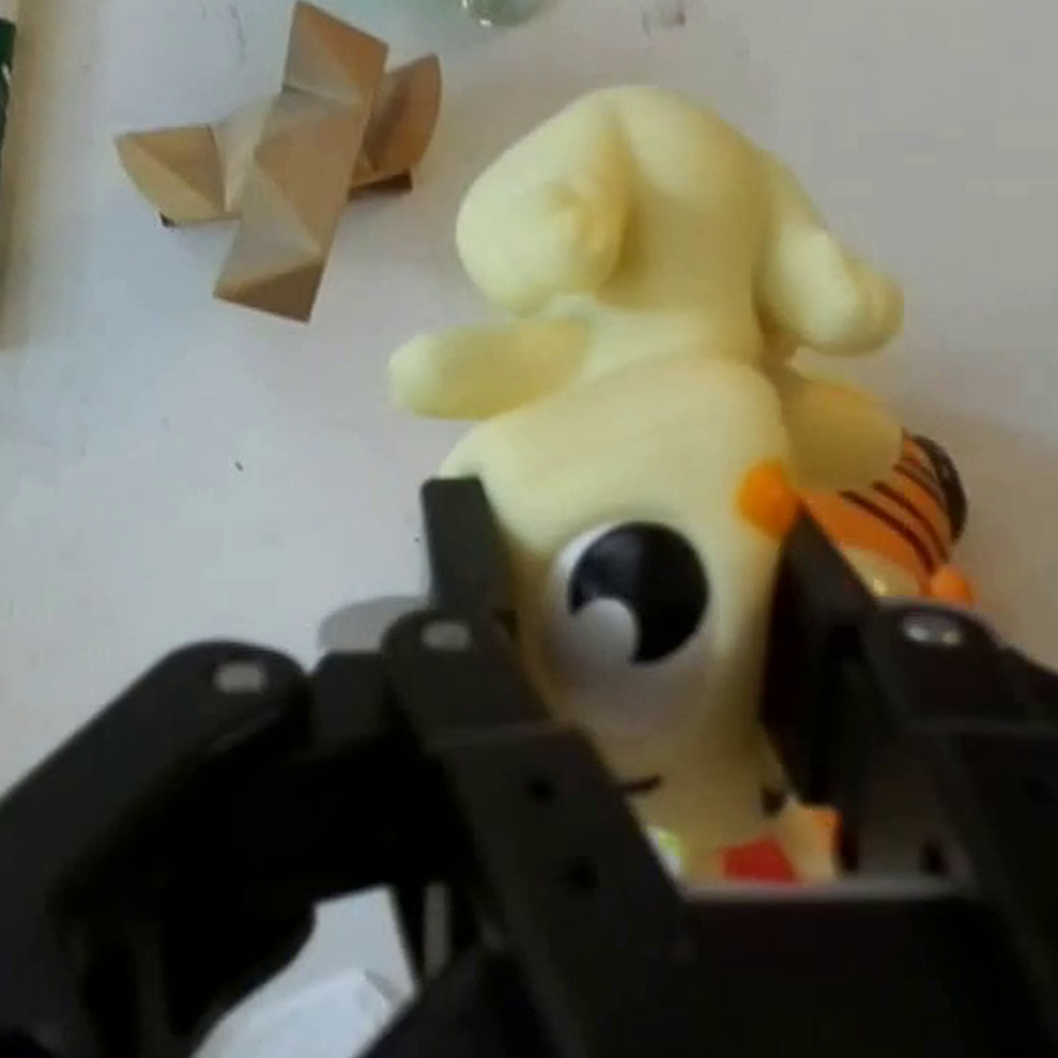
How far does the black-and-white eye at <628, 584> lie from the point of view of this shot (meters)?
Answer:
0.144
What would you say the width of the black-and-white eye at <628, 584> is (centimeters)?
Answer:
1.6
